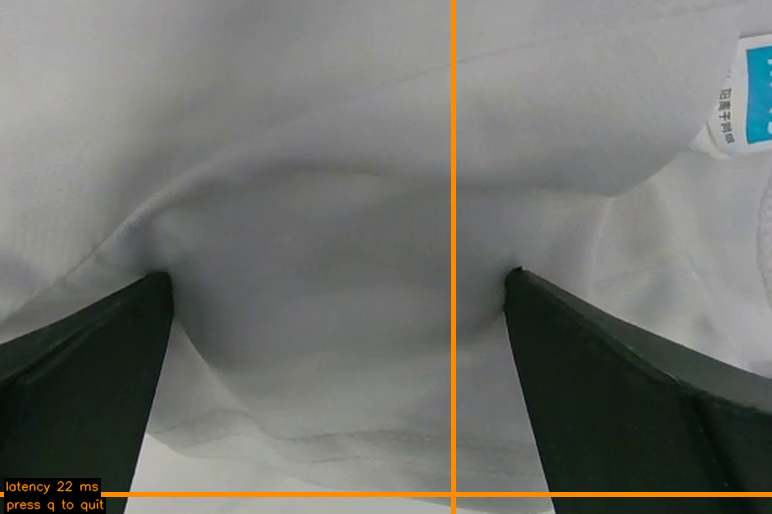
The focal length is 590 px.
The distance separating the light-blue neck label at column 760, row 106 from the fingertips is eleven centimetres.
